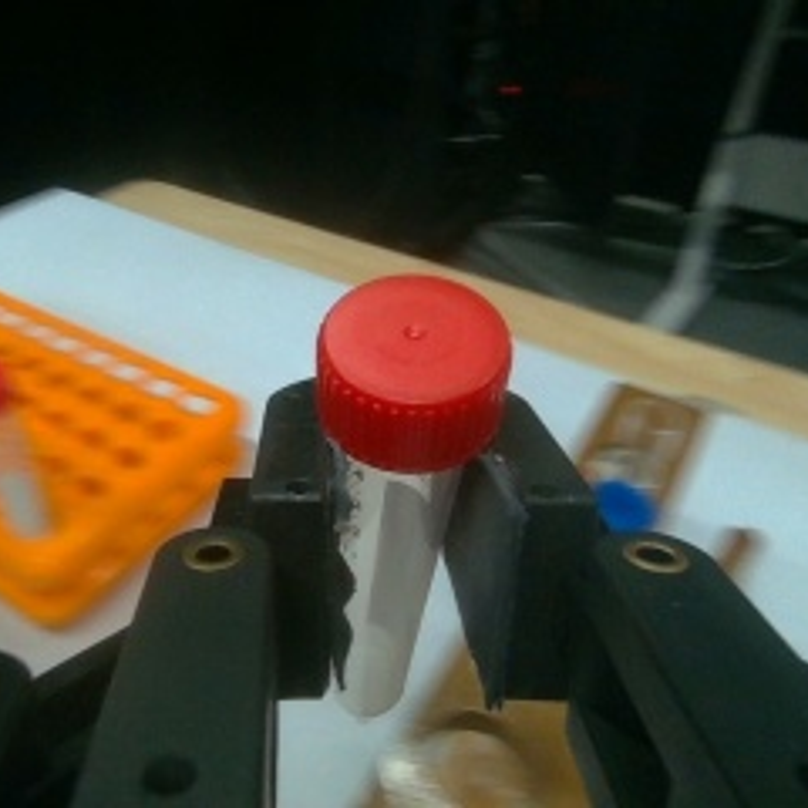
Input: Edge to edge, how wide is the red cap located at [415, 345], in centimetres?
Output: 2.0 cm wide.
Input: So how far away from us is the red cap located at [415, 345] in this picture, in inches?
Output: That's 3.0 in.
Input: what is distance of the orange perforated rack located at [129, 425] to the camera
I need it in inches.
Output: Estimated at 12.7 in.
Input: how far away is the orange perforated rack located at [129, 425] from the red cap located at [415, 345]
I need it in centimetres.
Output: Approximately 26.2 cm.
